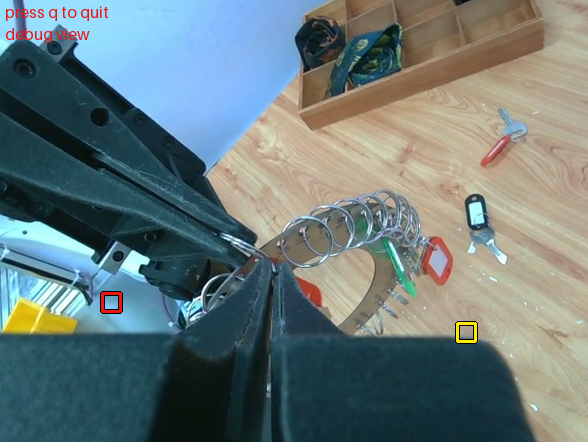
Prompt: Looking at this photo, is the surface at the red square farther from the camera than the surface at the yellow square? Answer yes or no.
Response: yes

